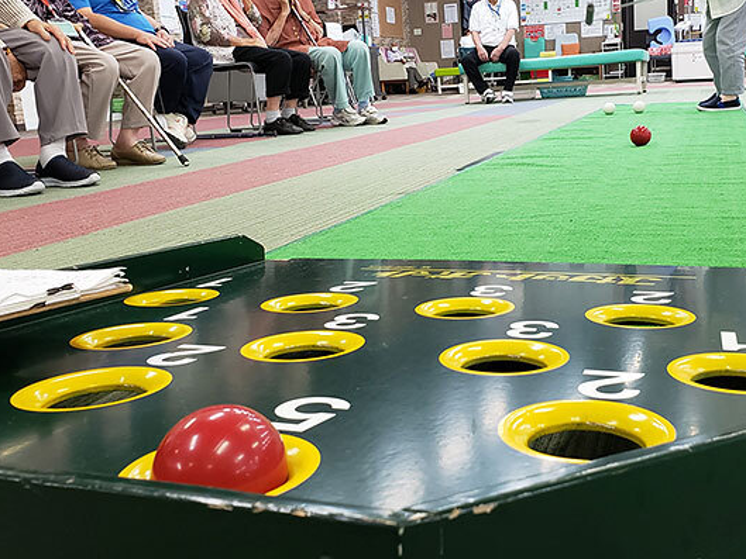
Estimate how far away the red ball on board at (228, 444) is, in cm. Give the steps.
Endpoints: (155, 451), (288, 469)
Real span ≈ 8.7 cm
Apparent span = √((288 - 155)² + (469 - 451)²) = 134 px
Focal length ≈ 720 px
Distance = focal length × real span / apparent span = 720 × 8.7 / 134 = 46.7 cm
